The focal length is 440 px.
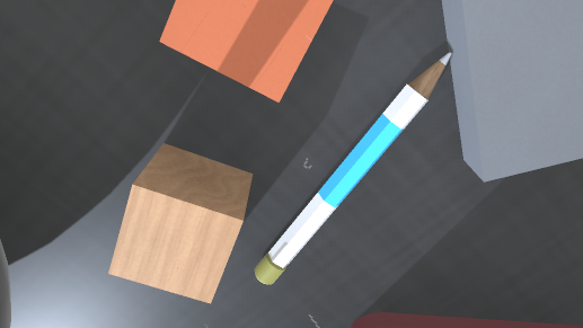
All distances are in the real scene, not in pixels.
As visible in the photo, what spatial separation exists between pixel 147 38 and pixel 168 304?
0.302ft

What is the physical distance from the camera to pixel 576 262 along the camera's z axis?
0.15m

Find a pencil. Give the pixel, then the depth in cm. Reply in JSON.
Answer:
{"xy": [350, 171], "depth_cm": 12.9}

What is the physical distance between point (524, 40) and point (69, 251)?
150 mm

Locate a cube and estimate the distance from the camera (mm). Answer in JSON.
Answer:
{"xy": [182, 223], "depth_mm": 112}

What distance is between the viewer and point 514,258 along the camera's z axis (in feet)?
0.49

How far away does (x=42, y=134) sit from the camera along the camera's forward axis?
0.436 feet

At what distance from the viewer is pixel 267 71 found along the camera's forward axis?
3.81 inches

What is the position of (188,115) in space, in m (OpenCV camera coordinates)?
(-0.030, -0.014, 0.130)

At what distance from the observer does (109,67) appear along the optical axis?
0.410 feet

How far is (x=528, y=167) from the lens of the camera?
0.12 m

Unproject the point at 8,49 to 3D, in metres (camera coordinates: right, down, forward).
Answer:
(-0.078, -0.032, 0.123)

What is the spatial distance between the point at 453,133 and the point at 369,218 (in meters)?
0.04

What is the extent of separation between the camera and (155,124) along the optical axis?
5.18 inches

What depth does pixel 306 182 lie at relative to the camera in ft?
0.46

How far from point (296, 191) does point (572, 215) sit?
3.57 inches

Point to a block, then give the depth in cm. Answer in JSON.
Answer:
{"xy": [522, 64], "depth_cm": 10.8}
